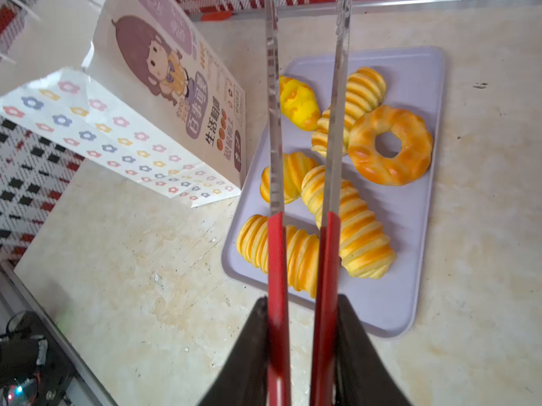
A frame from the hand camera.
L/R offset to the small ridged roll located at (297,163) from the tips (meters)? Positive means left.
=> 0.001
The gripper tips — how far from the bag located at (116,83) (meters)?
=> 0.243
How much more forward travel do the fingers need to be level with the small ridged roll located at (297,163) (meters)?
=> 0.266
need to line the fingers up with the croissant located at (366,252), which way, left or right?
=> right
How far should I advance the hand so its fingertips are level with the croissant located at (366,252) (meters)?
=> 0.147
